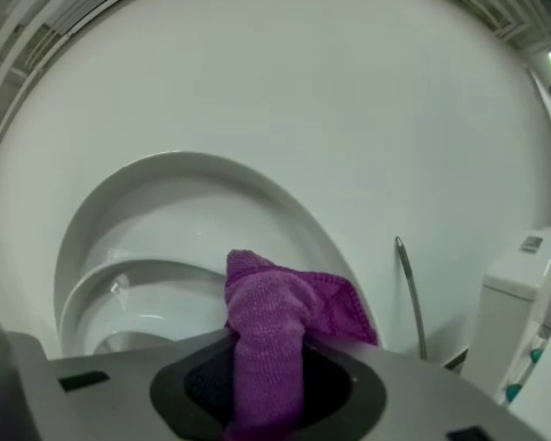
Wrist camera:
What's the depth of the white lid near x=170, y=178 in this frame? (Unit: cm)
Approx. 16.1 centimeters
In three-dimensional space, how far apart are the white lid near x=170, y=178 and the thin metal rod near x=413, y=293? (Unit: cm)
Approx. 62.8 centimeters
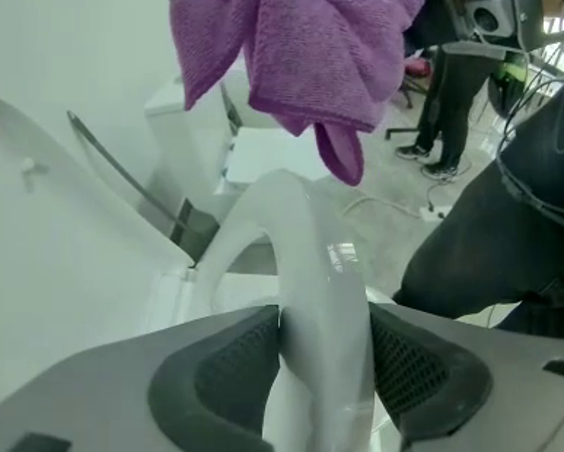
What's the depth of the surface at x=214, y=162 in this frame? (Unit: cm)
Approx. 77.9 centimeters
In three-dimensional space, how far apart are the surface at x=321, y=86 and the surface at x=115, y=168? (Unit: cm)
Approx. 83.7 centimeters
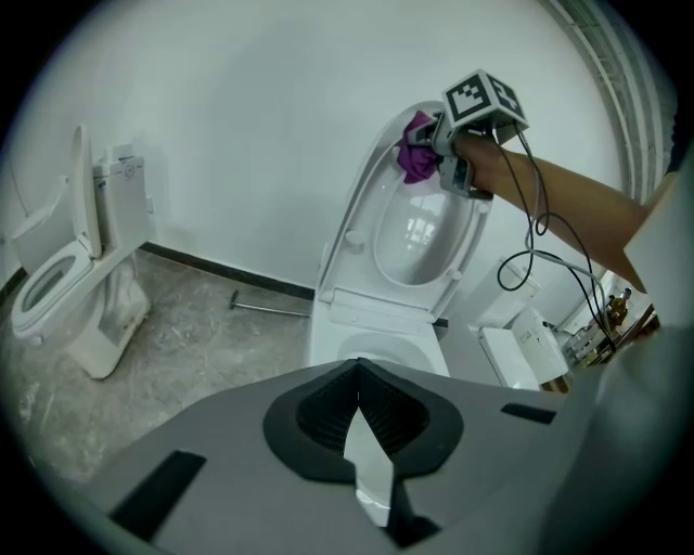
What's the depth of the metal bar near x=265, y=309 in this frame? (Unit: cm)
Approx. 81.5 centimeters
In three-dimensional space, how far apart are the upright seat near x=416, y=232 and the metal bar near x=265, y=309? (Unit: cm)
Approx. 81.2 centimeters
